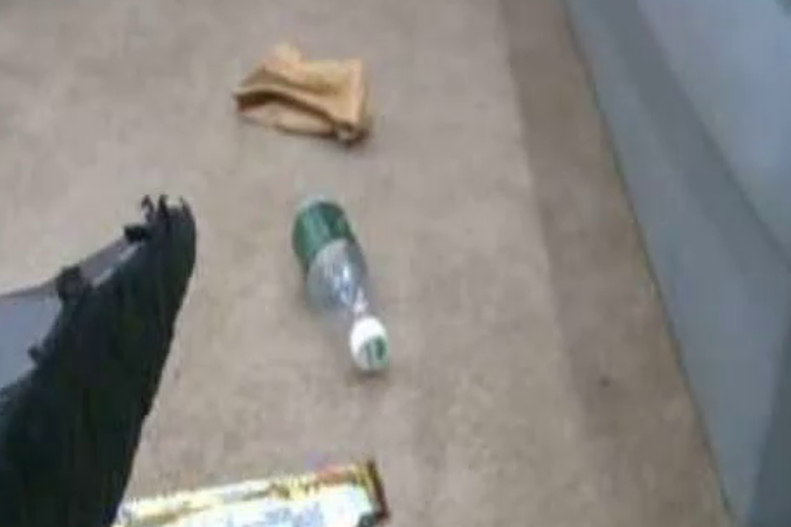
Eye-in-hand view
**What distance is there between the dark-and-yellow wrapper and the green bottle?**
22.4cm.

**Test: the green bottle width greater than 4.4cm? (yes/no)**
Yes.

**So how far away from us is the dark-and-yellow wrapper in this picture?**
59.6cm.

